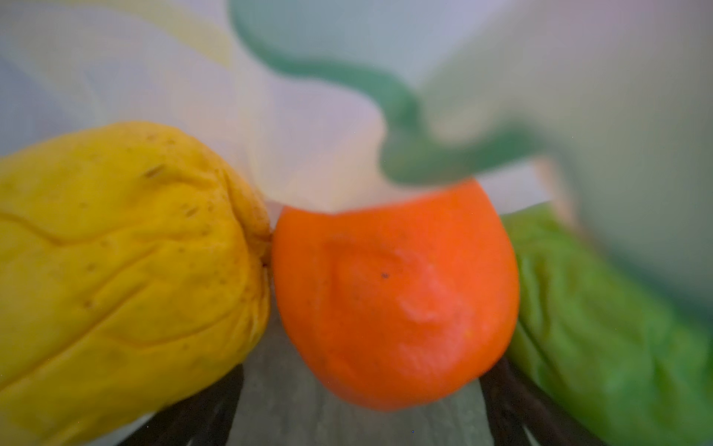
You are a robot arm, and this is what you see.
- the wrinkled yellow fruit @ (127, 271) vert. offset from the gripper axis, wrist cam: 5.3 cm up
- L/R of the wrinkled yellow fruit @ (127, 271) w.r.t. gripper: left
